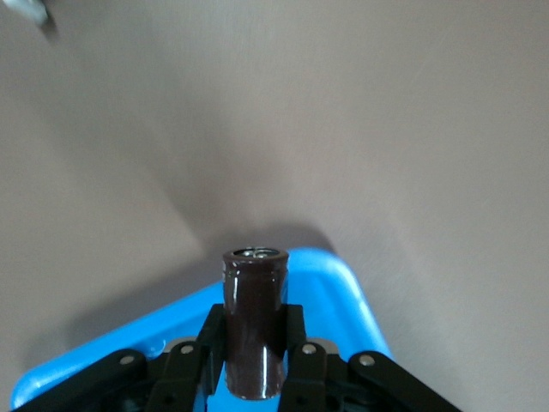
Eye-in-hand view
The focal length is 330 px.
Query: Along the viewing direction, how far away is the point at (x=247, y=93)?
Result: 216mm.
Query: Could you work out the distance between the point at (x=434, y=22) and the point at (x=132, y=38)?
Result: 191mm.
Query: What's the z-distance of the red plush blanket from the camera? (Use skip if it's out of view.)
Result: skip
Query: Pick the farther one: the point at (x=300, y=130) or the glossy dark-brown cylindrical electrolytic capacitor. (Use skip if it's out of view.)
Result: The point at (x=300, y=130).
